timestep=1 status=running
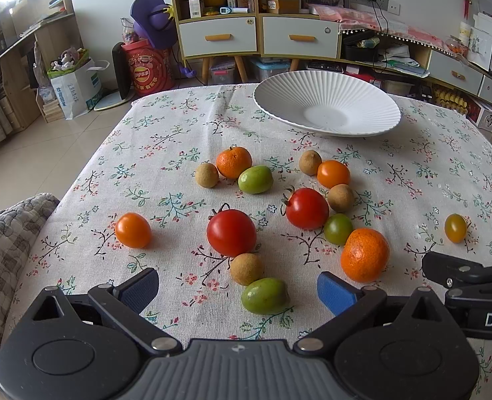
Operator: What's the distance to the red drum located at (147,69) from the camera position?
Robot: Around 114.2 centimetres.
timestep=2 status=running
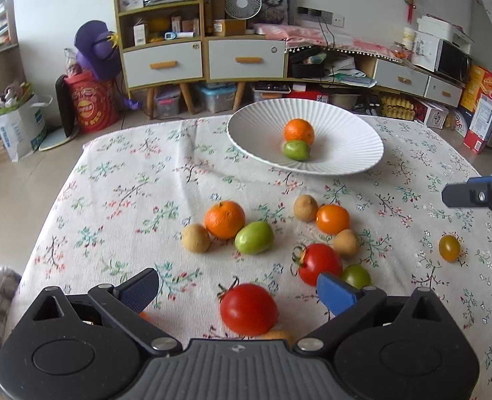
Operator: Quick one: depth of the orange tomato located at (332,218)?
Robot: Around 22.6 centimetres.
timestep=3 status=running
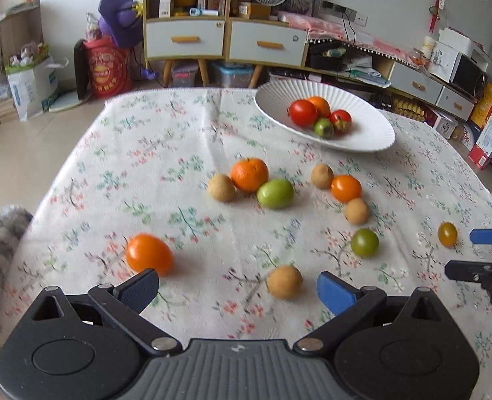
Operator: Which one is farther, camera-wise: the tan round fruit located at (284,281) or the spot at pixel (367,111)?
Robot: The spot at pixel (367,111).
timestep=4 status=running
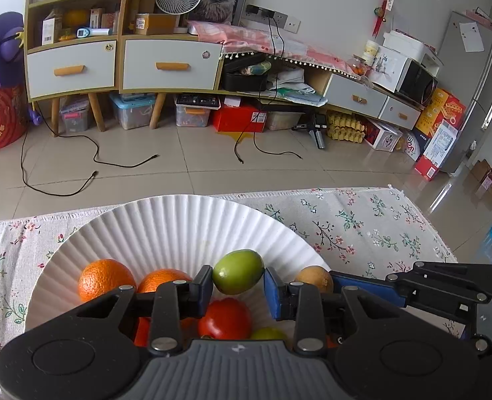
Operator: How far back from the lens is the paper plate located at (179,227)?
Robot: Around 18.3 centimetres.
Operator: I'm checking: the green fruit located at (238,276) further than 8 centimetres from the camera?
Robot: Yes.
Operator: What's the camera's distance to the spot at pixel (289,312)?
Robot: Around 9.9 centimetres.
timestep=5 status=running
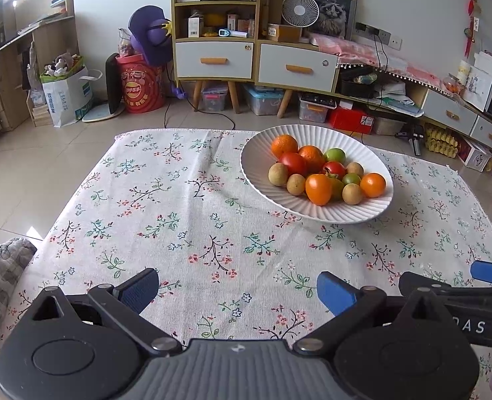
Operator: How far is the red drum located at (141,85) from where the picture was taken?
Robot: Around 113.8 centimetres.
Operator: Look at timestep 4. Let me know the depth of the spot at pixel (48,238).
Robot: Around 17.3 centimetres.
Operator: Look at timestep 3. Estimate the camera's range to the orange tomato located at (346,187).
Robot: Around 24.4 centimetres.
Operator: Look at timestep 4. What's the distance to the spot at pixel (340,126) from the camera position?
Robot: Around 130.1 centimetres.
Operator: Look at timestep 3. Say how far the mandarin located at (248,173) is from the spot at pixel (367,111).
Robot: Around 26.6 centimetres.
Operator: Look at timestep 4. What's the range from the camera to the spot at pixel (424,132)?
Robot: Around 151.1 centimetres.
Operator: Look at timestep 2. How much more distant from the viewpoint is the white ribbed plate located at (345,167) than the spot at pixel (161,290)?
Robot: Around 7.7 centimetres.
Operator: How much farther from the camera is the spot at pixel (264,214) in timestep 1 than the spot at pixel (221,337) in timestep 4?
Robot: 11.0 centimetres.
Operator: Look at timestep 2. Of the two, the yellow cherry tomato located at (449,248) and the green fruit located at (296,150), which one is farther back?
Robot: The green fruit.
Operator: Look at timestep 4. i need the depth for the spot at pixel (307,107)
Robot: Around 117.9 centimetres.
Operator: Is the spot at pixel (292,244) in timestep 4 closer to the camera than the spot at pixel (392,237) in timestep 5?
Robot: Yes.
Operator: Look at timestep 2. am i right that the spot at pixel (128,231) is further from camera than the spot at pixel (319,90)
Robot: No.
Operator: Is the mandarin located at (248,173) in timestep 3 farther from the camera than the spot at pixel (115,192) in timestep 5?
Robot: No.
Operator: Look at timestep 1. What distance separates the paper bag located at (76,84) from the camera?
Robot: Around 108.6 centimetres.
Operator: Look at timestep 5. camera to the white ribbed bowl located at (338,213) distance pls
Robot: Around 27.0 centimetres.
